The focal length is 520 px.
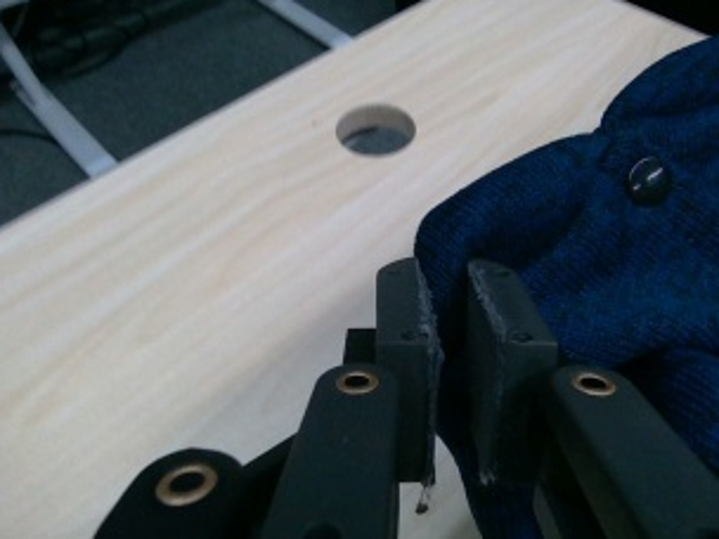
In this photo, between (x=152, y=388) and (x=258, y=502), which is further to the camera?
(x=152, y=388)

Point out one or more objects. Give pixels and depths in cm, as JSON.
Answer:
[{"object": "dark button", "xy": [644, 178], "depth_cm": 11.0}]

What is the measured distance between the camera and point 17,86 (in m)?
1.459

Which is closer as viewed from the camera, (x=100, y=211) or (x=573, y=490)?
(x=573, y=490)

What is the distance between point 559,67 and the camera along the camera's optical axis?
1.152 feet

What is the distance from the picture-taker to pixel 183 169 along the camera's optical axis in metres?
0.312

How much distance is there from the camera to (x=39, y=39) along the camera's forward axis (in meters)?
1.630

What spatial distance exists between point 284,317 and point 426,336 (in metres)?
0.177

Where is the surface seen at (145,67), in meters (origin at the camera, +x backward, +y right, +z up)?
(-1.543, -0.622, 0.591)

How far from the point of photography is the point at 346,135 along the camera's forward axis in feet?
1.079

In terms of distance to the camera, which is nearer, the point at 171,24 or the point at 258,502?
the point at 258,502

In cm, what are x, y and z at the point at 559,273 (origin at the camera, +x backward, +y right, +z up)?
(-9.9, 4.0, -0.1)

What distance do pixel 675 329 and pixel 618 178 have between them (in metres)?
0.037

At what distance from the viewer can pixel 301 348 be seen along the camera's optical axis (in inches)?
9.41

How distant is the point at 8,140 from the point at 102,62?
0.364 meters

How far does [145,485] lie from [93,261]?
0.247 metres

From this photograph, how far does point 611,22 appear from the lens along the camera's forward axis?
1.244ft

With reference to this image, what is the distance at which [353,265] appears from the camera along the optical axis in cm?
26.4
